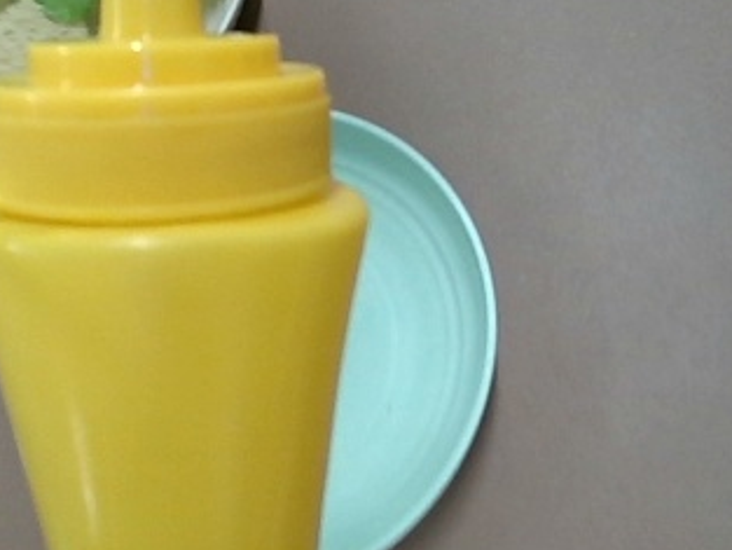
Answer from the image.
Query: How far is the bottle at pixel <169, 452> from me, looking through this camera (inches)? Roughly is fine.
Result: Roughly 4 in from the viewpoint.
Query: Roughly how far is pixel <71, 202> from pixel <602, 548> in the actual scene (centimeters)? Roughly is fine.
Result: Roughly 27 cm.
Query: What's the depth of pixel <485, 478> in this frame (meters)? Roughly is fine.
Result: 0.33 m from the camera.
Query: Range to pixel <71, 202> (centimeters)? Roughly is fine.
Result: Close to 8 cm.
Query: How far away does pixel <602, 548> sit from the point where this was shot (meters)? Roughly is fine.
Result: 0.31 m or so.
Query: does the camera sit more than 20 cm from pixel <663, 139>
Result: yes
